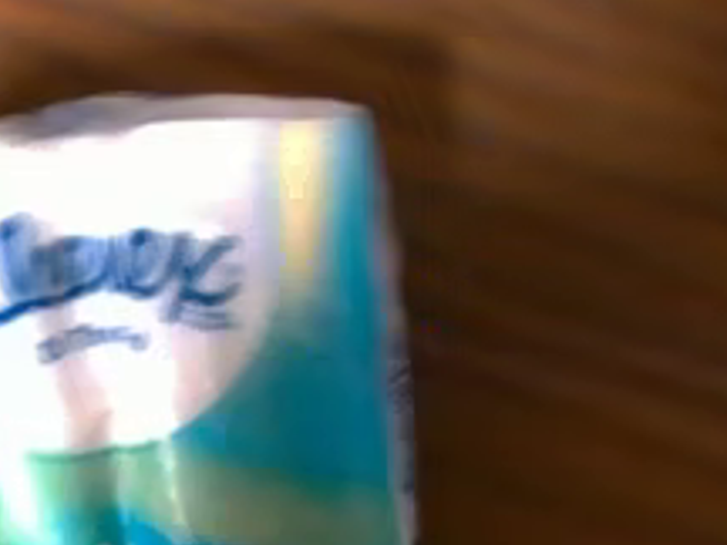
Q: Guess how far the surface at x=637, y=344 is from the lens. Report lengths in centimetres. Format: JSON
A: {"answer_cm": 11.5}
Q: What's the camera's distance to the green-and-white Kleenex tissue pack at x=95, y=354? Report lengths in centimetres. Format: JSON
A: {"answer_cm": 8.8}
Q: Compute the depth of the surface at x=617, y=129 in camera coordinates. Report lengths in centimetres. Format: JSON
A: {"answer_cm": 11.6}
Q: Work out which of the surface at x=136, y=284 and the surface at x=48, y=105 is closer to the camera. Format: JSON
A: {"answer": "surface at x=136, y=284"}
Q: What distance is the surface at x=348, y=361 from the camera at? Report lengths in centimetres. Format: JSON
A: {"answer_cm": 9.2}
